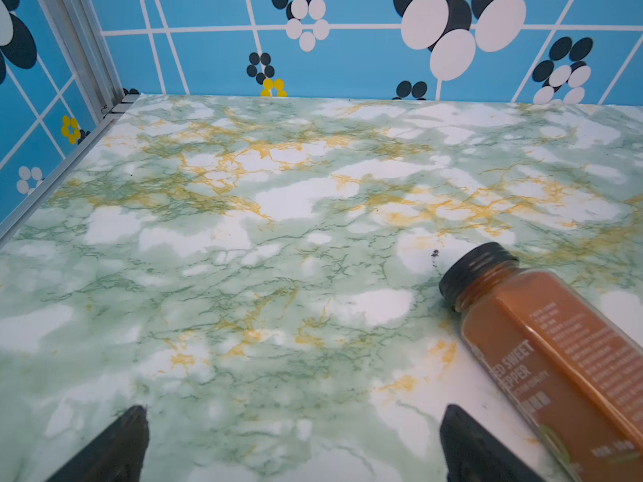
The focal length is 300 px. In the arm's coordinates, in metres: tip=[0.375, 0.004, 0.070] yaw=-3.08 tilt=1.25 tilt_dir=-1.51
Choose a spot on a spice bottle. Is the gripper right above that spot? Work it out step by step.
Spice bottle: pixel (569, 371)
Going straight down, the gripper lands at: (286, 470)
Error right in the picture ≈ 0.117 m
Error up in the picture ≈ 0.023 m
Picture right, in the arm's axes = (cos(yaw), sin(yaw)) = (cos(-3.08), sin(-3.08)) = (-0.998, -0.062)
Picture up, in the arm's axes = (-sin(yaw), cos(yaw)) = (0.062, -0.998)
Move = error right × picture right + error up × picture up = 0.117 × (-0.998, -0.062) + 0.023 × (0.062, -0.998) = (-0.115, -0.030) m
Goal = tip + move = (0.375, 0.004) + (-0.115, -0.030) = (0.260, -0.026) m
Distance to move = √((-0.115)² + (-0.030)²) = 0.119 m
Lined up (within 0.02 m)? 0.119 ≥ 0.02, so no
